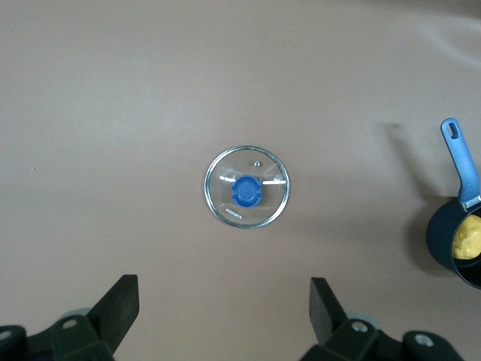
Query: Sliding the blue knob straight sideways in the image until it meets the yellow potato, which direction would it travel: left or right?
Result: right
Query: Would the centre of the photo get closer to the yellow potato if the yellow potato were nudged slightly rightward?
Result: no
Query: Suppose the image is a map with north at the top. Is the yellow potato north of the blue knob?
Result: no
